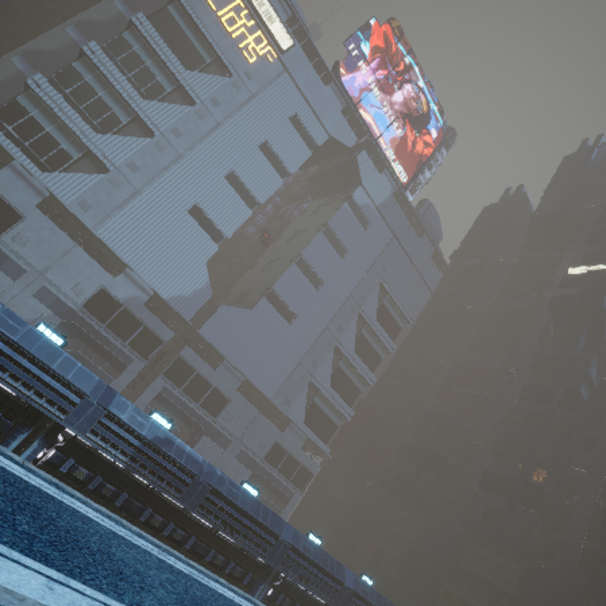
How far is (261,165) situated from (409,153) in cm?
2617

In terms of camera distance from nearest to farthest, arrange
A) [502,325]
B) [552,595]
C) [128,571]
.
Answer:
[128,571], [552,595], [502,325]

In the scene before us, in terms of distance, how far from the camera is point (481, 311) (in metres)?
69.7

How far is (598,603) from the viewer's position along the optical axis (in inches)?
1301

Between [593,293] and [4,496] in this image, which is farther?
[593,293]

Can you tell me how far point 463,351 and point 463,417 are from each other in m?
12.6

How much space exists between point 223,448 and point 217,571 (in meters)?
27.6

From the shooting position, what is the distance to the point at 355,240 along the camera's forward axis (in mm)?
59207

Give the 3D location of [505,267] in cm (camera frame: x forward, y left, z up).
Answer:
(7402, -3584, 610)

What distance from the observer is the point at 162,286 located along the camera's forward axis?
1762 inches

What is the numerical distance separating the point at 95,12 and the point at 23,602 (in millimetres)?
54586

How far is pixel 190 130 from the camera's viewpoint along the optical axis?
4688 cm

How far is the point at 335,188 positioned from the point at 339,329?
21.9m

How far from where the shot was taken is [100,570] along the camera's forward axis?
5210 mm

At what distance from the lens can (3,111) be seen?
3860 cm

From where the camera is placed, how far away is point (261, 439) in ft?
166

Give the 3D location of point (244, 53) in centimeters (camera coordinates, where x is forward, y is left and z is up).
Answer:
(5030, 625, 2784)

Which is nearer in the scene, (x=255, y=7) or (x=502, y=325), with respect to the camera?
(x=255, y=7)

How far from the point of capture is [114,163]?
42.6 metres

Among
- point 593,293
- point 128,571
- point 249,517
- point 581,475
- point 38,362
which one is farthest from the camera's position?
point 593,293

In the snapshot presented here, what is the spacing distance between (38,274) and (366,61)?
49.3 metres

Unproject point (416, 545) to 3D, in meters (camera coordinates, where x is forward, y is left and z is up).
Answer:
(46.66, -12.89, -27.42)

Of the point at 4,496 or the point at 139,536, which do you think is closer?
the point at 4,496
